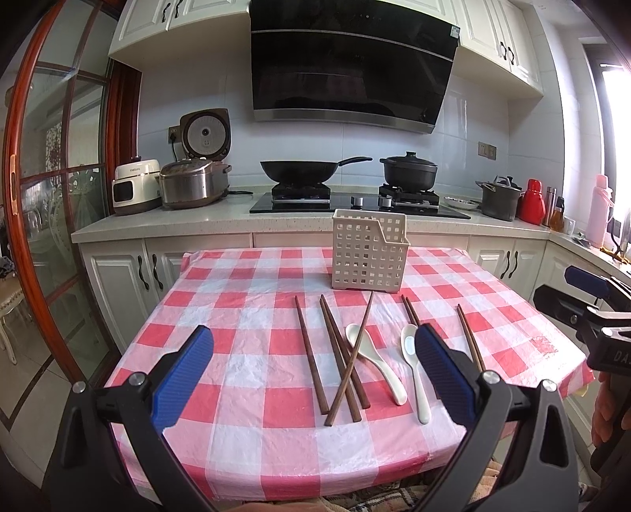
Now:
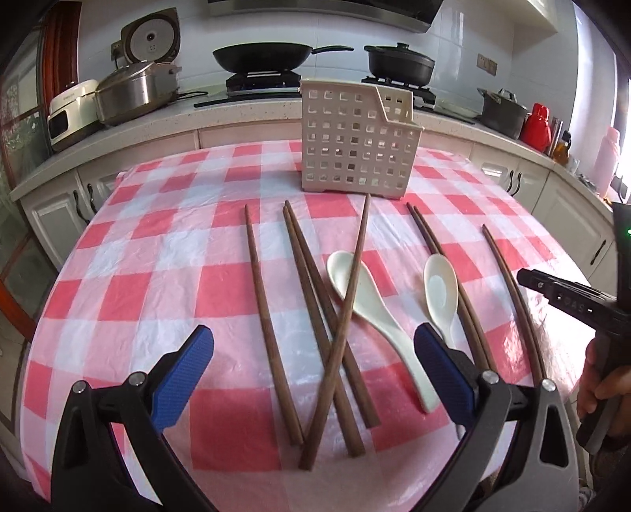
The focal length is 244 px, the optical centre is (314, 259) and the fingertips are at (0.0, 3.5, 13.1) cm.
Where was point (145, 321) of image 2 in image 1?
[235, 355]
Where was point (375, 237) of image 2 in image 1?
[376, 317]
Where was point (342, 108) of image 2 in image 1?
[358, 235]
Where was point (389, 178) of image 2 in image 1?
[389, 279]
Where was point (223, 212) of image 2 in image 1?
[280, 299]
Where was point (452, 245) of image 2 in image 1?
[429, 320]
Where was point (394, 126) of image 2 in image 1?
[390, 245]
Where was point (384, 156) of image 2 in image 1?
[385, 265]
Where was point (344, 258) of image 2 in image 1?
[355, 327]
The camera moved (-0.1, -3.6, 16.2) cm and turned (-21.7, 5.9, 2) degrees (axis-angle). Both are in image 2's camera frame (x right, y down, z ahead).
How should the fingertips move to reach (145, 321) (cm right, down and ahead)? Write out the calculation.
In image 1: (235, 355)
Lens distortion: too large to triangulate
Depth ≈ 16.3 cm
Right of the camera ≈ -14.1 cm
Down from the camera ≈ 5.2 cm
Offset = (right, down, depth) - fingertips = (-14.1, 5.2, 16.3) - (0.0, 3.5, 13.1) = (-14.1, 1.7, 3.2) cm
Would closing now pinch that exact spot? no
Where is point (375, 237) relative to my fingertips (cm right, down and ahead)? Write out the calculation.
In image 1: (376, 317)
Lens distortion: too large to triangulate
Depth ≈ 25.2 cm
Right of the camera ≈ 6.5 cm
Down from the camera ≈ -2.3 cm
Offset = (right, down, depth) - fingertips = (6.5, -2.3, 25.2) - (0.0, 3.5, 13.1) = (6.5, -5.8, 12.1) cm
Would closing now pinch that exact spot? no
